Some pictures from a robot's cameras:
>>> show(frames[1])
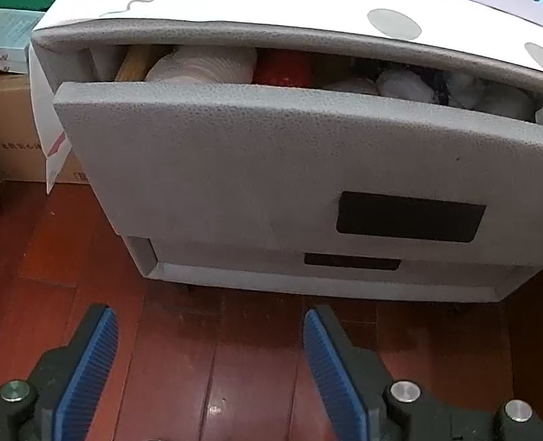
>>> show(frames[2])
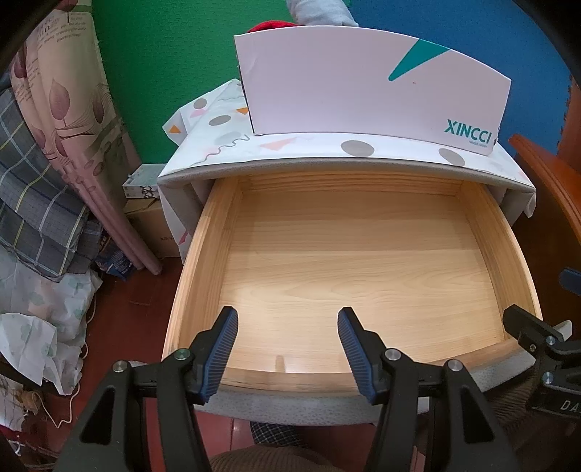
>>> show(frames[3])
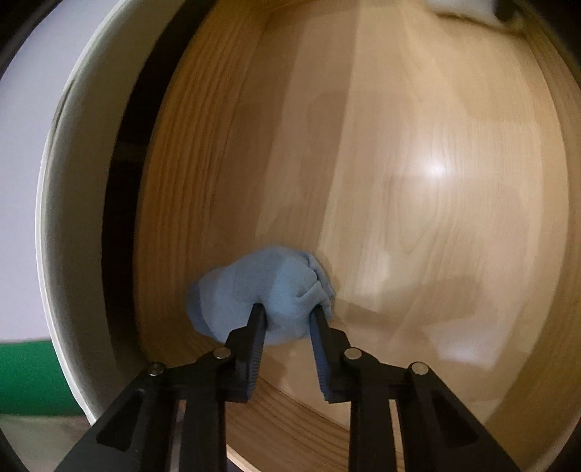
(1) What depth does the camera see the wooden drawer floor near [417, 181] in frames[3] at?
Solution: 0.106 meters
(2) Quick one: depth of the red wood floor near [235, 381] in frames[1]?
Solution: 0.540 meters
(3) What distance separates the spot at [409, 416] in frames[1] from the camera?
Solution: 0.071 meters
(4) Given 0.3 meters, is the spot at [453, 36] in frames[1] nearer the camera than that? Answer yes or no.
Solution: yes
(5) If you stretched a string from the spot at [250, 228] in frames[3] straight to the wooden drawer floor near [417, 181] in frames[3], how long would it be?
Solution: 0.129 meters
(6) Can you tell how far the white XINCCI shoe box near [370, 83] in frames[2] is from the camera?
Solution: 0.154 meters
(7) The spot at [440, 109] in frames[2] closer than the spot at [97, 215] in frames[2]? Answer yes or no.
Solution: yes
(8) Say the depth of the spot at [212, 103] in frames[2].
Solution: 0.309 meters
